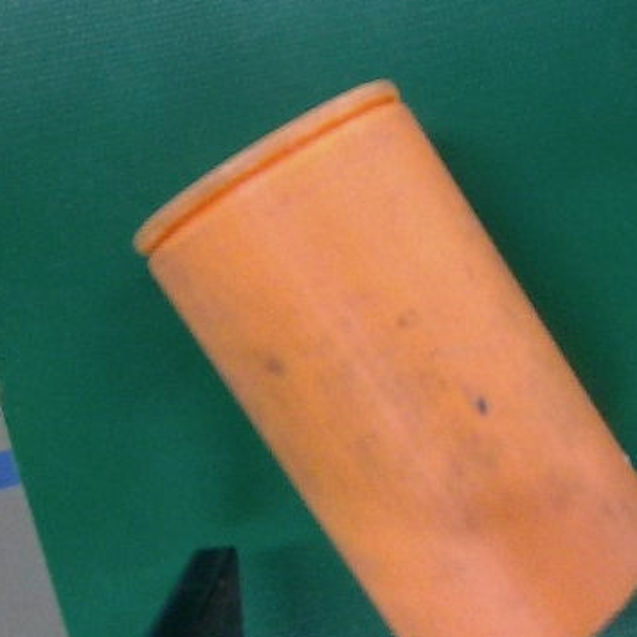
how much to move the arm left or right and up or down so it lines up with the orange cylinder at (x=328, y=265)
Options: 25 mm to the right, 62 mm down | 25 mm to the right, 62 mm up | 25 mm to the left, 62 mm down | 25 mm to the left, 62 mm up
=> 25 mm to the left, 62 mm up
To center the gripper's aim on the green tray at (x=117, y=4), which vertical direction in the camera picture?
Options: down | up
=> up
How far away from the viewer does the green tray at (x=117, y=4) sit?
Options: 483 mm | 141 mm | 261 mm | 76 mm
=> 141 mm
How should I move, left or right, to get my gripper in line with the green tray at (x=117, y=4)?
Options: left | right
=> left
